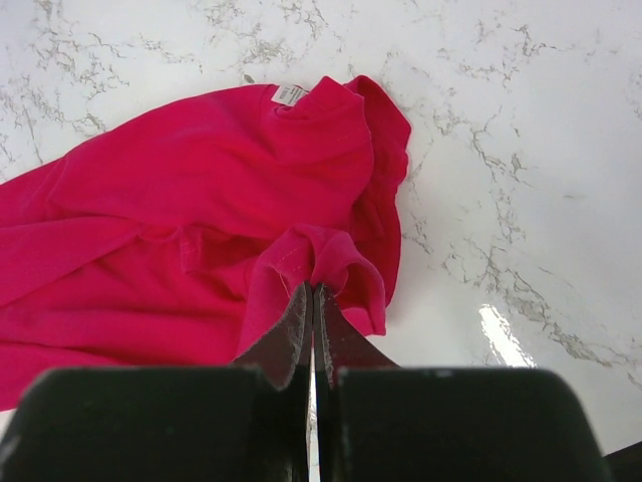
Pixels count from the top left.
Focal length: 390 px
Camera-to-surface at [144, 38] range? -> It's about 39.1 cm away.
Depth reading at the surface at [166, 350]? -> 30.1 cm, roughly.
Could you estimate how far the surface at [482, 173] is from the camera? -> I'd estimate 26.4 cm.
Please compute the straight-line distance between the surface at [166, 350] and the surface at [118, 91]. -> 26.3 cm or so.
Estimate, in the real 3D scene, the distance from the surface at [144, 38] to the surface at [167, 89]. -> They're about 7.2 cm apart.
